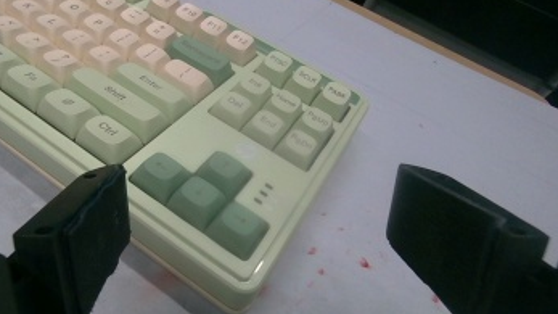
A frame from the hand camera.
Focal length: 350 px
Input: Is the width of the Ctrl key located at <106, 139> over 0.01 m?
Output: yes
Input: Compared with the Ctrl key, is the keyboard located at <105, 74> down or up in the picture?
Output: up
